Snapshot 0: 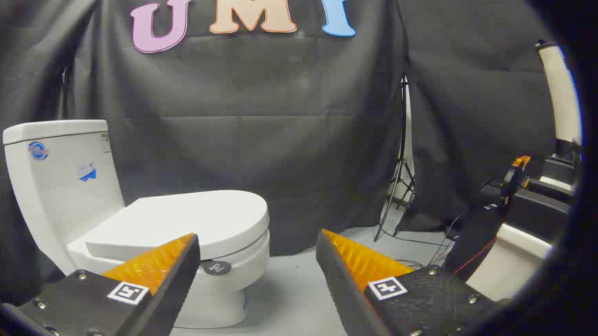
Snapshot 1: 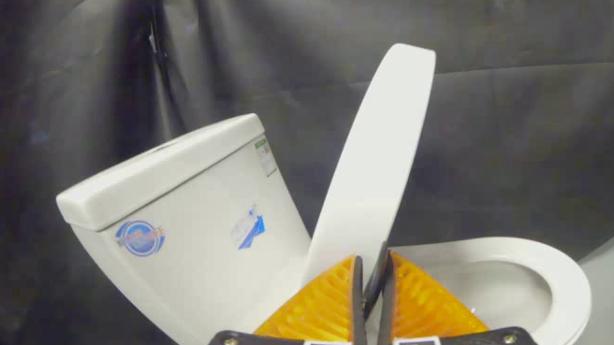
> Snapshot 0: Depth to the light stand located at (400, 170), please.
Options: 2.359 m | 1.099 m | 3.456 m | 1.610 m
1.099 m
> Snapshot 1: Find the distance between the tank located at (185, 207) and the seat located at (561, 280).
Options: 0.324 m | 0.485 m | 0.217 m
0.485 m
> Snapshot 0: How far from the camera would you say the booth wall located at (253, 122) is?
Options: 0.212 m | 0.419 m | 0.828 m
0.828 m
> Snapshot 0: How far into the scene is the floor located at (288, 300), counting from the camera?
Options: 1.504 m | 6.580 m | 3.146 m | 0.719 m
0.719 m
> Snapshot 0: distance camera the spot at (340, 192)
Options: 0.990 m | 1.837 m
0.990 m
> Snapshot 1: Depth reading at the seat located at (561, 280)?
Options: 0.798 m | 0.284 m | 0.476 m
0.284 m
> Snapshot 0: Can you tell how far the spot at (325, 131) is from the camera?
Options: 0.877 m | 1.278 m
0.877 m
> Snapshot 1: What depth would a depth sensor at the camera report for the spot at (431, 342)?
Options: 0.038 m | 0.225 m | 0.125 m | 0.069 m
0.069 m
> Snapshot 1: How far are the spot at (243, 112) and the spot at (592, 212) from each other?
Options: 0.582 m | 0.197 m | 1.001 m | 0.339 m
1.001 m
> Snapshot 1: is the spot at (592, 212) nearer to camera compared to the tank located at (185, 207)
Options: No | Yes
No
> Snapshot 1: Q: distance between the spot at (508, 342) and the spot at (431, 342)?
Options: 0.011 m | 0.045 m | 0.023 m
0.023 m
